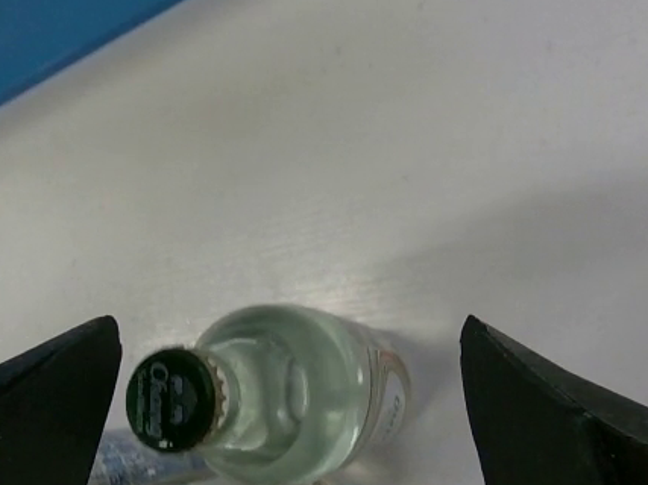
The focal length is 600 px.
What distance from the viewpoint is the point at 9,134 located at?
0.42 m

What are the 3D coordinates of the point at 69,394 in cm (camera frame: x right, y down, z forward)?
(-5.2, 3.1, 11.8)

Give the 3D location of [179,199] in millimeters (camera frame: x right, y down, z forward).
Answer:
(-88, -26, 363)

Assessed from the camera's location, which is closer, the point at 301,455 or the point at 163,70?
the point at 301,455

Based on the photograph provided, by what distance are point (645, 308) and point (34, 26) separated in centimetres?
42.8

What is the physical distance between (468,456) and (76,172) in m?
0.30

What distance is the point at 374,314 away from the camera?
1.013 ft

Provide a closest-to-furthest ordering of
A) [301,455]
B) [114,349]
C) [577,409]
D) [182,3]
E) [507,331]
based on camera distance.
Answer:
1. [577,409]
2. [114,349]
3. [301,455]
4. [507,331]
5. [182,3]

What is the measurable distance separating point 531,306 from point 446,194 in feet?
0.23

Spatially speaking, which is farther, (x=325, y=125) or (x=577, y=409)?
(x=325, y=125)

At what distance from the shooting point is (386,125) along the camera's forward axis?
32.8 cm

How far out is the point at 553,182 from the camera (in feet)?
0.96

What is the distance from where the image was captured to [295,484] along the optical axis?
0.631 ft

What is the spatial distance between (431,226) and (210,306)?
0.436 feet

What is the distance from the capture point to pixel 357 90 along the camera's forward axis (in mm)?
338

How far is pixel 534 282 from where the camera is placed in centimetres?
28.6

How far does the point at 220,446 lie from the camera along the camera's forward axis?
15.8 centimetres

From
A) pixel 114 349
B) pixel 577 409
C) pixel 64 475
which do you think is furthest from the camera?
pixel 114 349

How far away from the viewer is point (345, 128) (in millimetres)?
336

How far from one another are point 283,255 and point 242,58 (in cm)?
12.8

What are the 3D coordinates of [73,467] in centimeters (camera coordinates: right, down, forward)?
(-5.2, 4.6, 11.9)

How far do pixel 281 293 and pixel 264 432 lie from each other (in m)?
0.16

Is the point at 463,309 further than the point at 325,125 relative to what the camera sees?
No
